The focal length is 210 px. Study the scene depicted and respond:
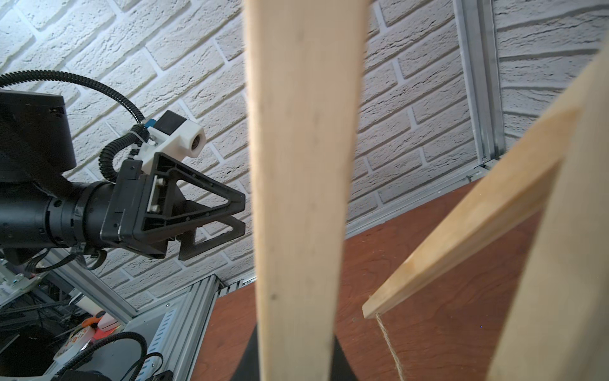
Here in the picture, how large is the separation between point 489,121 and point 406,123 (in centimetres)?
14.5

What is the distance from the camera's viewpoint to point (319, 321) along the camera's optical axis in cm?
5.8

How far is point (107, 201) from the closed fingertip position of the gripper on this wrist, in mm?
197

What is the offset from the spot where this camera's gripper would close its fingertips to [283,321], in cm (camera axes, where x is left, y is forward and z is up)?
(0.3, -3.8, 1.7)

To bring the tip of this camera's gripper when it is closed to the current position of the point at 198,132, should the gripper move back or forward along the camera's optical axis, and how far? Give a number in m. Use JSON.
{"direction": "forward", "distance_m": 0.160}

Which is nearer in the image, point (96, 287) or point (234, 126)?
point (234, 126)

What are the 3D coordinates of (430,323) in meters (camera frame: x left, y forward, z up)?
(-0.165, 0.258, -0.154)

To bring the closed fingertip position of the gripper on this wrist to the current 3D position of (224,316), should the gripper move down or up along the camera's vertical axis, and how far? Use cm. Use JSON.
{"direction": "down", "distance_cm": 20.4}

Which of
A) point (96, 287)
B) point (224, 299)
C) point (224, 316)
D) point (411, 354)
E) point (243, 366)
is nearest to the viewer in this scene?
point (243, 366)

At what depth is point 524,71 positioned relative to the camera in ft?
1.124

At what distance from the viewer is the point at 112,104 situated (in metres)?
0.429

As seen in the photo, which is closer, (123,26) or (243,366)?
(243,366)

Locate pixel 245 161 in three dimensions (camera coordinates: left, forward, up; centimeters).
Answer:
(10.8, 47.7, 5.2)

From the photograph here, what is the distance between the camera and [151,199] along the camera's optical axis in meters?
0.180

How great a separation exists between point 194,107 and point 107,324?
0.669 m

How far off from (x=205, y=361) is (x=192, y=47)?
1.751ft

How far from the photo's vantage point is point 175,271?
0.590 m

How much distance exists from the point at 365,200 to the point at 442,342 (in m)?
0.309

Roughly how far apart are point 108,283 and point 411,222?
31.23 inches

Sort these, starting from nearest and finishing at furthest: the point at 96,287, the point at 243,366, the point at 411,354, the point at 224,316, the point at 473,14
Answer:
the point at 243,366 → the point at 411,354 → the point at 473,14 → the point at 224,316 → the point at 96,287

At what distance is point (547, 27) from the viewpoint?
29.1cm

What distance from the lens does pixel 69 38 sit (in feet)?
1.245

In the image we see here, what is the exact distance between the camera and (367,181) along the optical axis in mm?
513

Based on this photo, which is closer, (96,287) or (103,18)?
(103,18)

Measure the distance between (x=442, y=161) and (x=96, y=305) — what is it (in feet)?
3.410

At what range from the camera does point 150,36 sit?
1.259 ft

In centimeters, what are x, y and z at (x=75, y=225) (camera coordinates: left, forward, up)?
(18.8, 18.4, -3.1)
